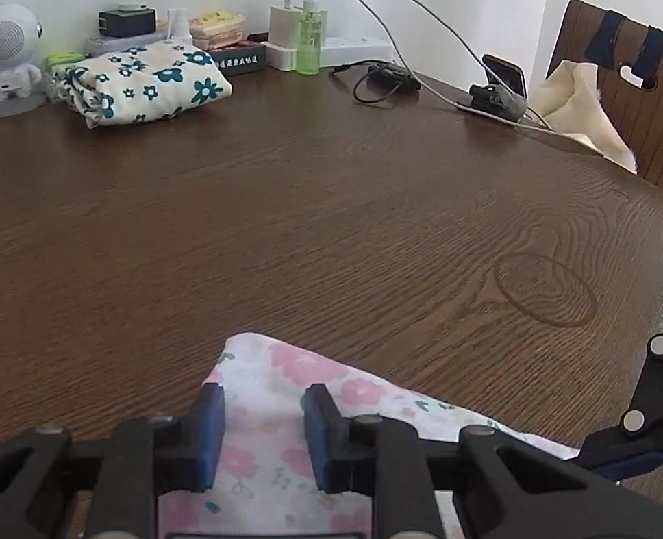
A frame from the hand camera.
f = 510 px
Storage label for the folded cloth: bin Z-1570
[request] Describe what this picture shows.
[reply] A gripper's dark jaws are at a pink floral cloth on a dark wooden table, with a folded floral cloth, a green bottle, cables and other items along the far edge.
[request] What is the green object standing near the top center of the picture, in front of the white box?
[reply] A clear green bottle
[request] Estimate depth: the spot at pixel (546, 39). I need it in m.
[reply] 1.212 m
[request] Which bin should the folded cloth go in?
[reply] Z-1570
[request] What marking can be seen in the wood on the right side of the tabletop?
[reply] A dark oval ring
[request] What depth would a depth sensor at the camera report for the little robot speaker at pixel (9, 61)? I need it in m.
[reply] 0.454 m
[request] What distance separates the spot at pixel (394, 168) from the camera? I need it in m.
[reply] 0.431 m
